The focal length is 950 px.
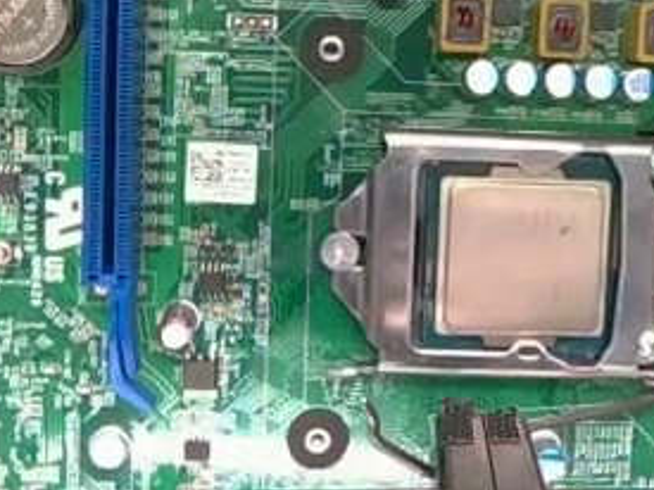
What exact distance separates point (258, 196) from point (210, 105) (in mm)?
19

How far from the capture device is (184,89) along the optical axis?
0.581ft

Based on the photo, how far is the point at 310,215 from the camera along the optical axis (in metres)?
0.181

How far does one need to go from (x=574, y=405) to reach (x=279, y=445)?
0.059 metres

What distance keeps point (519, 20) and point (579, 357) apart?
0.066 meters

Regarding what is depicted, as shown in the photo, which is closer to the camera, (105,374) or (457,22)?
(457,22)

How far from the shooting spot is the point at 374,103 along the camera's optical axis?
0.177 meters

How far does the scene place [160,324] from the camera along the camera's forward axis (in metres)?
0.175

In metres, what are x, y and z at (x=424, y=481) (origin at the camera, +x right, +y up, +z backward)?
(0.020, -0.046, -0.190)

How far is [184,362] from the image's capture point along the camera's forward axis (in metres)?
0.184

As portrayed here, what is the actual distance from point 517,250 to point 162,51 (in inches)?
2.98

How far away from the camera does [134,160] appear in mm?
174

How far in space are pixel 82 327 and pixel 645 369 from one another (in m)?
0.109

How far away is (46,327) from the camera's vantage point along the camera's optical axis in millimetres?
186

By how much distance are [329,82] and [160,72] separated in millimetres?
31

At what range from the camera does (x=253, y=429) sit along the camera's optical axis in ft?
0.619

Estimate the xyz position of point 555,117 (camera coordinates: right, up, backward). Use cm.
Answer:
(4.4, 2.4, -17.7)

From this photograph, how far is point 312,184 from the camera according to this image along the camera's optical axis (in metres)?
0.180

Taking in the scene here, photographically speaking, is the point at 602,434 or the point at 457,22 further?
the point at 602,434

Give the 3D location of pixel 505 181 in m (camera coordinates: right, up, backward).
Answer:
(0.033, 0.012, -0.174)
